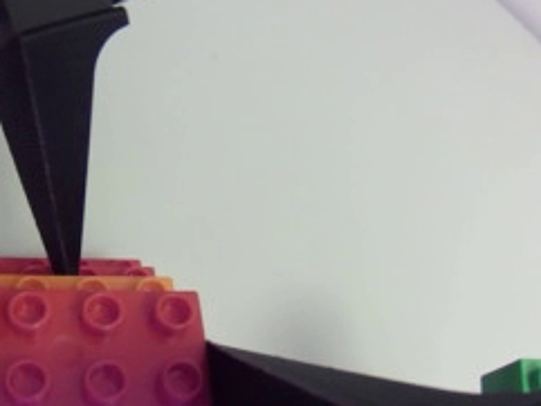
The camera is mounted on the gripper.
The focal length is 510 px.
- the red brick @ column 61, row 344 or the surface at column 382, row 68 in front: the red brick @ column 61, row 344
- line length the red brick @ column 61, row 344 to the surface at column 317, row 261: 0.163 m
- estimated depth of the surface at column 306, row 93: 0.316 m
